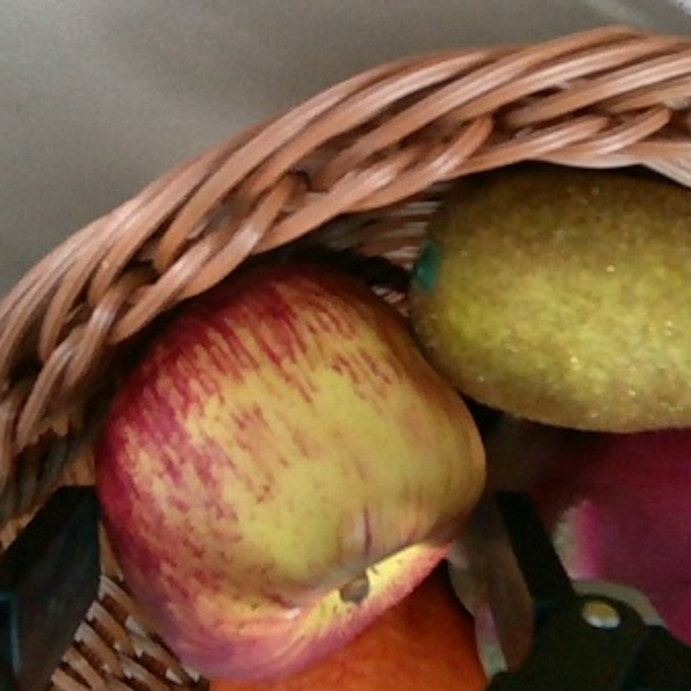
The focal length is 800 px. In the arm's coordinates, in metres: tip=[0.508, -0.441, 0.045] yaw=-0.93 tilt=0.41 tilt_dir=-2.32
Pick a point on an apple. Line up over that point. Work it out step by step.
Apple: at (291, 463)
Spot straight below the gripper: (295, 548)
Offset right in the picture ≈ 0.000 m
Offset up in the picture ≈ 0.046 m
Picture right, in the arm's axes = (cos(yaw), sin(yaw)) = (cos(-0.93), sin(-0.93)) = (0.598, -0.802)
Picture up, in the arm's axes = (-sin(yaw), cos(yaw)) = (0.802, 0.598)
Move = offset right × picture right + offset up × picture up = 0.000 × (0.598, -0.802) + 0.046 × (0.802, 0.598) = (0.037, 0.028) m
Goal = tip + move = (0.508, -0.441) + (0.037, 0.028) = (0.545, -0.413) m
Distance to move = √(0.037² + 0.028²) = 0.046 m
Lined up before moving (within 0.02 m)? 0.046 ≥ 0.02, so no
